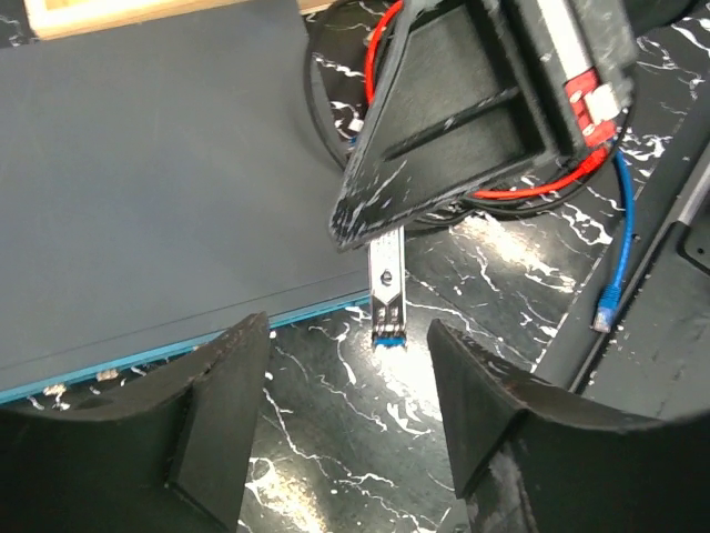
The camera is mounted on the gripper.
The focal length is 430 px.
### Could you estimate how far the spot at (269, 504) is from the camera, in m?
0.332

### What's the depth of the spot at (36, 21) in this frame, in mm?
365

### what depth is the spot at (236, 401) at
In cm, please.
10.4

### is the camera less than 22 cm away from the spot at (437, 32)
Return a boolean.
true

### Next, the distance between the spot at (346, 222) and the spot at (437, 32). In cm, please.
6.8

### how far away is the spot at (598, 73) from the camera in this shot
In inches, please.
4.6

